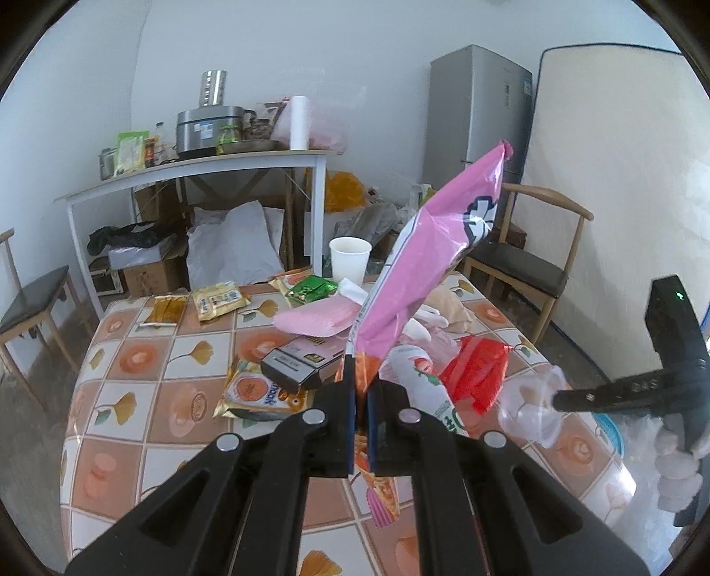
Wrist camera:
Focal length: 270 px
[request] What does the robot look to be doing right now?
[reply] It seems to be picking up packets and other litter to clear the table.
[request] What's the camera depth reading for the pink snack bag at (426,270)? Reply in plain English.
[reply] Looking through the camera, the pink snack bag at (426,270) is about 9.2 cm away.
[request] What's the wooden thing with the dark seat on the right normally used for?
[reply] It's a chair, used for sitting on.
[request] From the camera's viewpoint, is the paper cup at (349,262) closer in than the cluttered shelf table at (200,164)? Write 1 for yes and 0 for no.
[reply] 1
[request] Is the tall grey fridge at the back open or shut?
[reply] shut
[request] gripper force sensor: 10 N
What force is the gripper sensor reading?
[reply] 10 N
